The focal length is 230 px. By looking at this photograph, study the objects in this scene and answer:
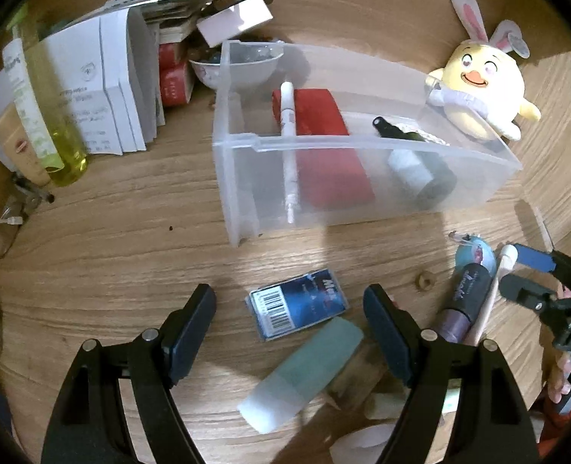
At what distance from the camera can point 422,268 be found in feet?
0.478

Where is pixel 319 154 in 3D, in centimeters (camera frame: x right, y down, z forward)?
(1.4, -3.1, 8.9)

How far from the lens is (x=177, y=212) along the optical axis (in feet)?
0.485

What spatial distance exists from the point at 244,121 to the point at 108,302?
0.192 m

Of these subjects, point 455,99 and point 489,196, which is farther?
point 455,99

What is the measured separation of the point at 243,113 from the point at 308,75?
0.250 feet

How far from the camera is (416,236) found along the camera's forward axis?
0.159 meters

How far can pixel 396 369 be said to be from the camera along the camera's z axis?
0.067m

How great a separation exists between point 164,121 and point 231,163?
17.5cm

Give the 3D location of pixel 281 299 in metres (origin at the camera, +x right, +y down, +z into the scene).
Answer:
(-0.002, 0.035, 0.119)

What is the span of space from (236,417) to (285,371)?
39 millimetres

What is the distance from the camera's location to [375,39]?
243 mm

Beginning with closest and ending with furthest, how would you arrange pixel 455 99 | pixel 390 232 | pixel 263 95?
pixel 390 232
pixel 263 95
pixel 455 99

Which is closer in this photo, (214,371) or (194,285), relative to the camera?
(214,371)

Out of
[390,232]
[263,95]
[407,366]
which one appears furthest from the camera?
[263,95]

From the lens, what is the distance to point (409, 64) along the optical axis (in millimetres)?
282

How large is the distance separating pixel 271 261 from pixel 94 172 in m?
0.186

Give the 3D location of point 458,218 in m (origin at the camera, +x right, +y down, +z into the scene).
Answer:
(0.164, -0.012, 0.177)

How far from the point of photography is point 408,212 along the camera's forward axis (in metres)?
0.164

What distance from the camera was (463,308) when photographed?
106 millimetres

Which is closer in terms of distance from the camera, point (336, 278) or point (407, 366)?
point (407, 366)

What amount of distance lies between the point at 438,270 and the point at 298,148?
14.0cm

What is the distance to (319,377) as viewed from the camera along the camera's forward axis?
0.302ft
